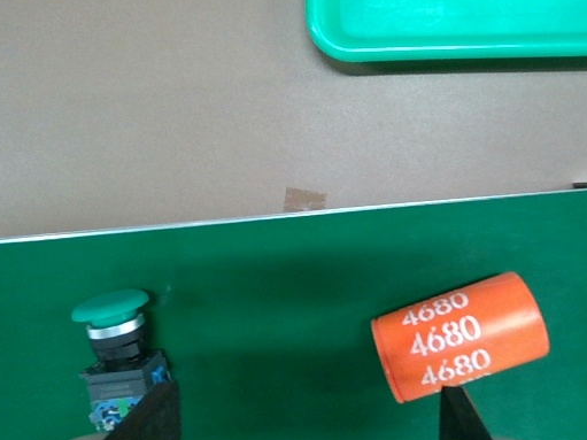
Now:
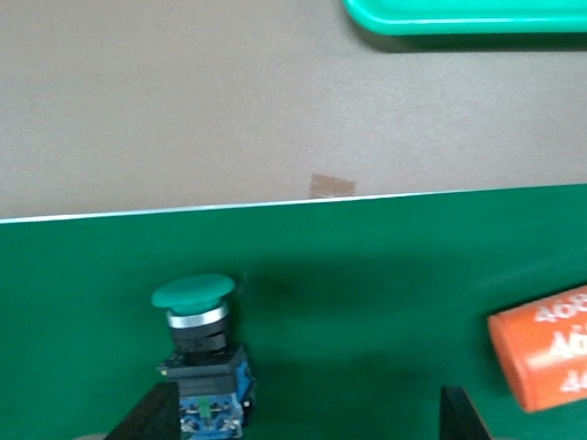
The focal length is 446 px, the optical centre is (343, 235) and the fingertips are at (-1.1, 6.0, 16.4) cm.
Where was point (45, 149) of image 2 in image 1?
[35, 170]
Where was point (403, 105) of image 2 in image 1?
[367, 123]
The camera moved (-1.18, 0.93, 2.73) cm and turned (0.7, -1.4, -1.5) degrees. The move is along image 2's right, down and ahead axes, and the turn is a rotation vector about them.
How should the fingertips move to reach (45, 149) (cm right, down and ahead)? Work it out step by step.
Same point in image 1: (35, 170)
Lens distortion: small
With the camera's turn undone = (35, 170) rotated by (-0.7, 1.4, 1.5) degrees = (53, 169)
Shift in y = 169 - 149 = 20 px
Pixels from centre = 169 - 235 = -66 px
Depth = (focal length * move down - pixels from centre * move ahead) / shift = (446 * 0.93 - (-66) * 2.73) / 20 = (414.78 - (-180.18)) / 20 = 594.96 / 20 = 29.7 cm
Right of the camera ≈ -20.0 cm
Down from the camera ≈ -5.8 cm
Offset = (right, down, depth) - fingertips = (-20.0, -5.8, 29.7) - (-1.1, 6.0, 16.4) = (-18.9, -11.8, 13.3) cm
Would closing now pinch that exact spot? no
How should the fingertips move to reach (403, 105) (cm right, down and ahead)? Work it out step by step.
Same point in image 1: (367, 123)
Lens distortion: small
With the camera's turn undone = (367, 123) rotated by (-0.7, 1.4, 1.5) degrees = (381, 129)
Shift in y = 129 - 105 = 24 px
Pixels from centre = 129 - 235 = -106 px
Depth = (focal length * move down - pixels from centre * move ahead) / shift = (446 * 0.93 - (-106) * 2.73) / 24 = (414.78 - (-289.38)) / 24 = 704.16 / 24 = 29.3 cm
Right of the camera = (x - centre x) * depth / focal length = (403 - 343) * 29.3 / 446 = 3.9 cm
Down from the camera = (y - centre y) * depth / focal length = (105 - 235) * 29.3 / 446 = -8.5 cm
Offset = (right, down, depth) - fingertips = (3.9, -8.5, 29.3) - (-1.1, 6.0, 16.4) = (5.0, -14.5, 12.9) cm
Would closing now pinch that exact spot? no
